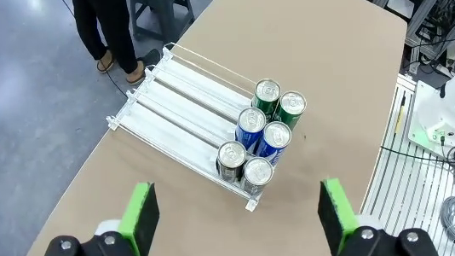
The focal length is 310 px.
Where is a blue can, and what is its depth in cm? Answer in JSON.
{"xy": [251, 120], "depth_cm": 56.0}
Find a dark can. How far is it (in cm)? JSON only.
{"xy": [291, 106], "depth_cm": 58.0}
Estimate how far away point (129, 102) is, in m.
0.704
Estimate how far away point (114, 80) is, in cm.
176.5
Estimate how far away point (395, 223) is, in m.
0.730
